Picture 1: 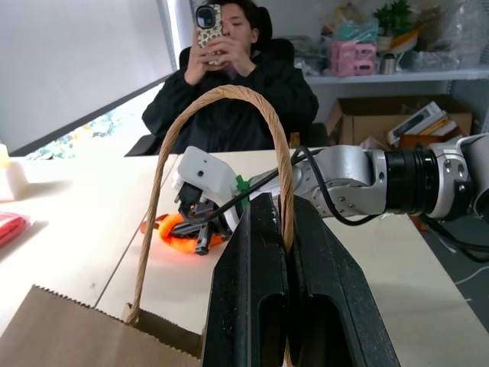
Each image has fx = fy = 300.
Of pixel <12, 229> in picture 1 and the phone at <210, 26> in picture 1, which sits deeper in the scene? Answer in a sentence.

Depth comparison of pixel <12, 229> in picture 1 and the phone at <210, 26> in picture 1: the farther is the phone at <210, 26> in picture 1.

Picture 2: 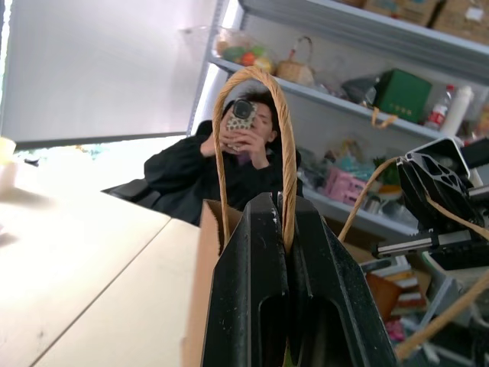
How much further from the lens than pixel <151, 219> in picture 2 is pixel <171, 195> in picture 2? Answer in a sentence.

Pixel <171, 195> in picture 2 is more remote from the camera than pixel <151, 219> in picture 2 by 33.0 centimeters.

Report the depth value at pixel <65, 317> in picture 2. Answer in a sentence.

The camera sees pixel <65, 317> in picture 2 at a depth of 35.1 centimeters.

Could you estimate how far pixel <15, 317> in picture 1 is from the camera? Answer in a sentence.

The distance between the lens and pixel <15, 317> in picture 1 is 14.3 centimeters.

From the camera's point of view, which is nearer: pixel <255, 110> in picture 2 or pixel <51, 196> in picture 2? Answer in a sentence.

When pixel <255, 110> in picture 2 and pixel <51, 196> in picture 2 are compared by distance to the camera, the closer is pixel <51, 196> in picture 2.

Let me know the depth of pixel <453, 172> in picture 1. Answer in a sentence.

Seen from the camera, pixel <453, 172> in picture 1 lies at a depth of 25.0 centimeters.

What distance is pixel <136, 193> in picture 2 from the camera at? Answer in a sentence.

As far as I can tell, pixel <136, 193> in picture 2 is 99.0 centimeters from the camera.

